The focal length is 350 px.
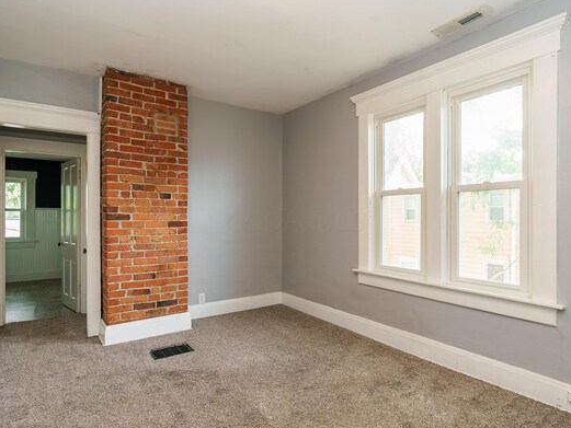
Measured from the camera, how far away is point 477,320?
2696mm

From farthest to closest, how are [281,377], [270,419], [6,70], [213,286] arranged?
[213,286], [6,70], [281,377], [270,419]

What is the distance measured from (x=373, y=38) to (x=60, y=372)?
3706 mm

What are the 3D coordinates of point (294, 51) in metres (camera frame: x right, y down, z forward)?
(0.08, -1.45, 3.19)

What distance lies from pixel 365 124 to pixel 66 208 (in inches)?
172

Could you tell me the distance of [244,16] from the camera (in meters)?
2.65

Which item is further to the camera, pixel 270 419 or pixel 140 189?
pixel 140 189

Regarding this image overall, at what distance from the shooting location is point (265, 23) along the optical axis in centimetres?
273

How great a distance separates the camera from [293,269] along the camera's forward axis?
189 inches

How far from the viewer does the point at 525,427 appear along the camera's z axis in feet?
6.70

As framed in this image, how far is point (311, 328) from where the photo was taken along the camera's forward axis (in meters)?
3.89

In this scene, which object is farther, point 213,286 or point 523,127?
point 213,286

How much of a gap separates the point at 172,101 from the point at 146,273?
6.17ft

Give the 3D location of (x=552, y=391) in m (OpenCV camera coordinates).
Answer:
(1.77, 1.17, 2.25)

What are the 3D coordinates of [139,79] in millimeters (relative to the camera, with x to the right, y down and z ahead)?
(-1508, -1396, 3737)

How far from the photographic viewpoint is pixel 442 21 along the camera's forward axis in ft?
8.63

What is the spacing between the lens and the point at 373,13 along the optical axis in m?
2.57

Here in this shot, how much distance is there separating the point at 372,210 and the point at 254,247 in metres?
1.82

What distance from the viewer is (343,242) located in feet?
13.2

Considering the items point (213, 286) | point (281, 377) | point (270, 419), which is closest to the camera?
point (270, 419)

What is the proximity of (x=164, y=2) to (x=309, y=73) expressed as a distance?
1586 mm

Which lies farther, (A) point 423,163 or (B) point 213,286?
(B) point 213,286

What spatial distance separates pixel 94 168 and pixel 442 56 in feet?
11.5
